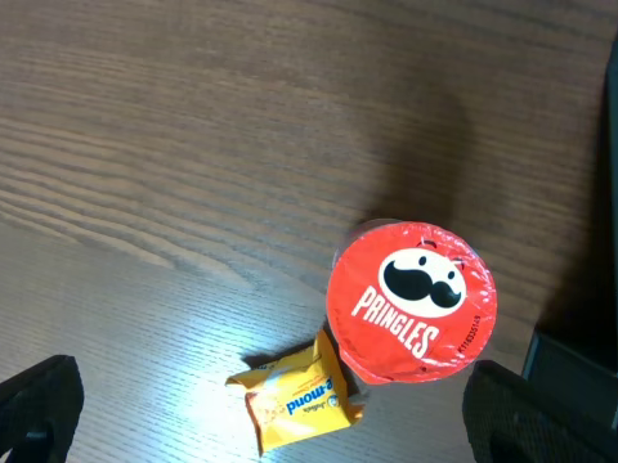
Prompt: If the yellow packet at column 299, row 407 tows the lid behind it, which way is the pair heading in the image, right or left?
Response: left

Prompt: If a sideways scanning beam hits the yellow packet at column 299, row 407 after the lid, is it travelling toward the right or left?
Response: left

